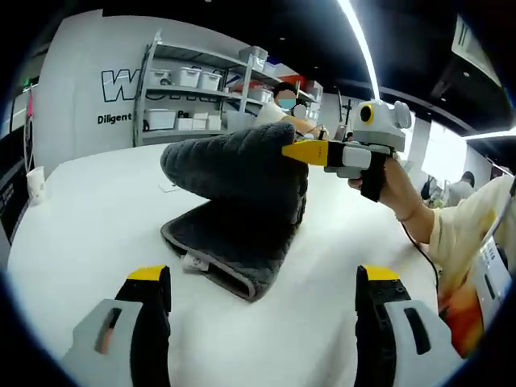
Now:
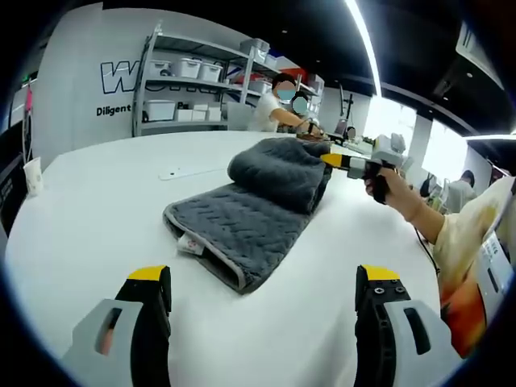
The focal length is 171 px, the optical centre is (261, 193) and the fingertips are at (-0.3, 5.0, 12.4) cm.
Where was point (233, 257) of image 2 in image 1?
[239, 269]
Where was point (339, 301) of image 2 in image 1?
[340, 307]
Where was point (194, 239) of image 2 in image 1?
[198, 257]
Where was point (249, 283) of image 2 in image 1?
[258, 291]
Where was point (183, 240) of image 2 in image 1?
[187, 259]
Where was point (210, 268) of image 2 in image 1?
[217, 281]
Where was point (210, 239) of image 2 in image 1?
[213, 254]
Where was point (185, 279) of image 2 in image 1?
[192, 292]
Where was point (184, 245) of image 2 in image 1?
[189, 264]
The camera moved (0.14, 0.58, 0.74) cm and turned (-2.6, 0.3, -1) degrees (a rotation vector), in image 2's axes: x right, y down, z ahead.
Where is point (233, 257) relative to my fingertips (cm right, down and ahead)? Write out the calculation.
Match in image 1: (239, 269)
Lens distortion: small
Without the rotation = (239, 269) rotated by (2.6, -0.3, 1) degrees = (237, 260)
Shift in x = 237 - 233 = 4 px, too small to triangulate
Depth ≈ 16.5 cm
Right of the camera ≈ -2.8 cm
Down from the camera ≈ 6.6 cm
From the fingertips = (right, down, depth) - fingertips = (-2.8, 6.6, 16.5) - (-0.3, 5.0, 12.4) = (-2.5, 1.6, 4.1) cm
If I closed now, would that point be between the fingertips? no
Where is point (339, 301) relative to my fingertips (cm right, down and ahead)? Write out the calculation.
Match in image 1: (340, 307)
Lens distortion: too large to triangulate
Depth ≈ 14.7 cm
Right of the camera ≈ 8.7 cm
Down from the camera ≈ 12.0 cm
From the fingertips = (right, down, depth) - fingertips = (8.7, 12.0, 14.7) - (-0.3, 5.0, 12.4) = (9.0, 7.0, 2.3) cm
If I closed now, would that point be between the fingertips? no
